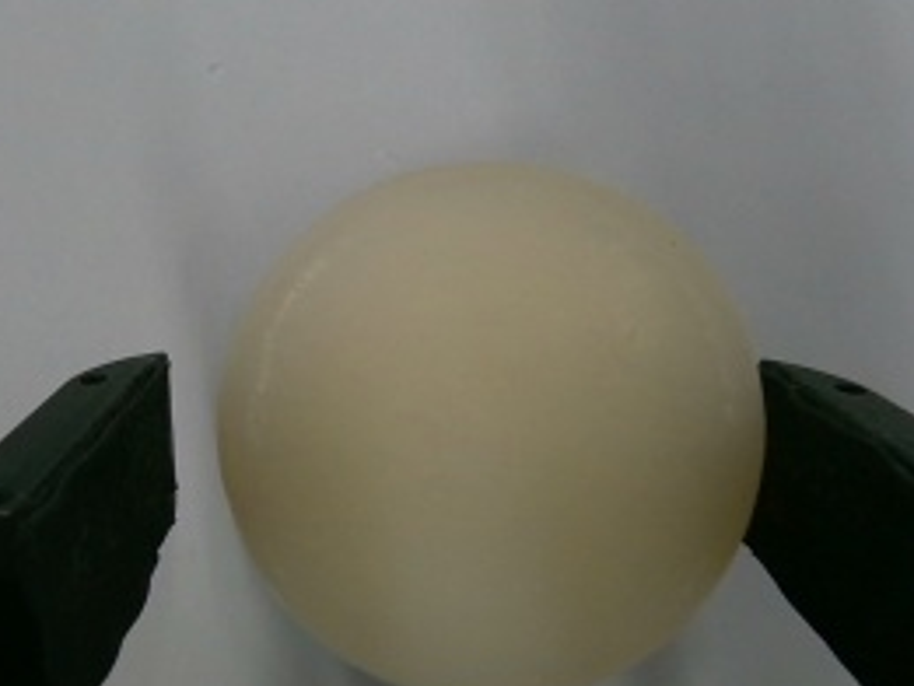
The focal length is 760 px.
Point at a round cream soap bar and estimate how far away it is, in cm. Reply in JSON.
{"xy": [492, 400], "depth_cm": 8.9}
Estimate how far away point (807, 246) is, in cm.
11.9
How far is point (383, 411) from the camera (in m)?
0.090
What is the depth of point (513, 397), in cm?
8.9
